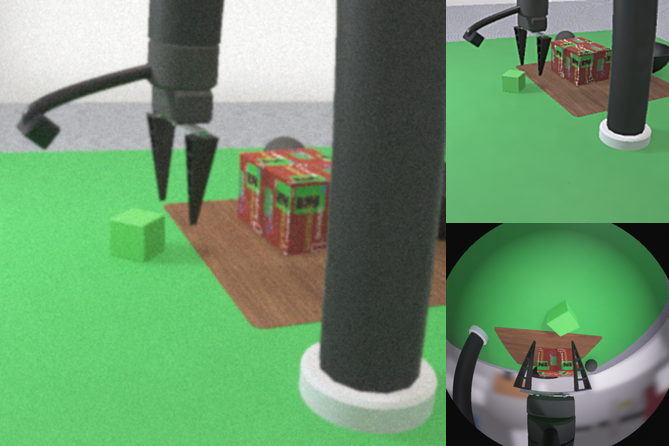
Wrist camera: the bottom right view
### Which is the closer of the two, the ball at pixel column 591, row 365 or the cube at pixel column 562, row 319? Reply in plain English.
It's the cube.

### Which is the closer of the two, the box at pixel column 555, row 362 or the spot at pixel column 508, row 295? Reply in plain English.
It's the spot at pixel column 508, row 295.

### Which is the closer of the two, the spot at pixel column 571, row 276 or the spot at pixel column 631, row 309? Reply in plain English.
It's the spot at pixel column 571, row 276.

